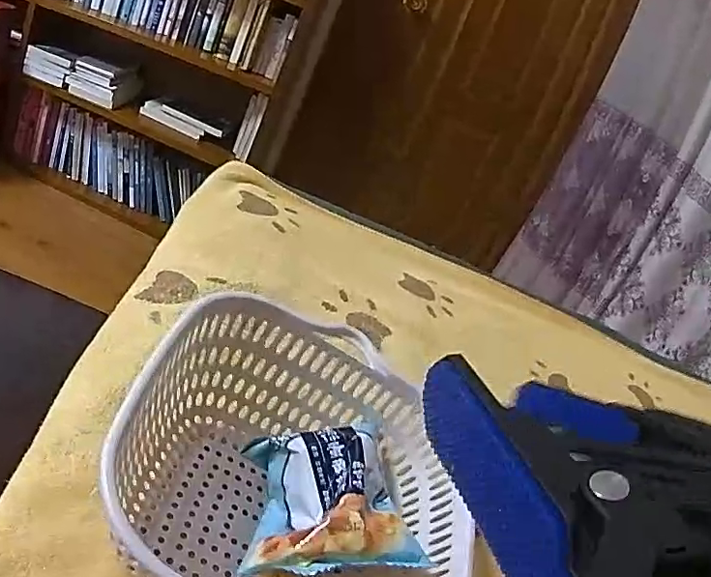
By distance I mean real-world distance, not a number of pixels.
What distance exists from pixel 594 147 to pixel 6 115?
1794 millimetres

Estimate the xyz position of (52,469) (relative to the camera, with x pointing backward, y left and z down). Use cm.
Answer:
(-23.4, 12.9, 8.6)

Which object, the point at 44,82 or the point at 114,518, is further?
the point at 44,82

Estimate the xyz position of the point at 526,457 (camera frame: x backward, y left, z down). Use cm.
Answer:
(-9.0, -2.8, 2.7)

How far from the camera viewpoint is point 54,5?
4.735 ft

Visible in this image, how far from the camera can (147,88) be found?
172.1 cm

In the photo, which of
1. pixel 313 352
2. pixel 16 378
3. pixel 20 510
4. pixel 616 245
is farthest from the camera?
pixel 616 245

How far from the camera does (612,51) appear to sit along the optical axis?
1.62 meters

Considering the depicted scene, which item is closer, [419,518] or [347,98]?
[419,518]

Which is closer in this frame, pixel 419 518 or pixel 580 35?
pixel 419 518

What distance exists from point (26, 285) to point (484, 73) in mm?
1431

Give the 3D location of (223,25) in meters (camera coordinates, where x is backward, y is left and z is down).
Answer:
(-1.519, 0.345, -0.733)

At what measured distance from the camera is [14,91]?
1581 millimetres

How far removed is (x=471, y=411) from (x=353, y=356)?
20.7 cm

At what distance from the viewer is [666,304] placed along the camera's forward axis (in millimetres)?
1211

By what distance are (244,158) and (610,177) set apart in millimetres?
1031

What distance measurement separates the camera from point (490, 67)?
1.69 m

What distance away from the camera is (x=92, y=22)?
4.850 feet

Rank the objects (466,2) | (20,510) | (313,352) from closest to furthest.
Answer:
(20,510)
(313,352)
(466,2)

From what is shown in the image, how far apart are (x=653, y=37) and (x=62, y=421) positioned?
1581mm

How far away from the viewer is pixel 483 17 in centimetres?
161.8

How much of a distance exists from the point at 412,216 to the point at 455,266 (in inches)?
51.32

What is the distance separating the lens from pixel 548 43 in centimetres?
163.8
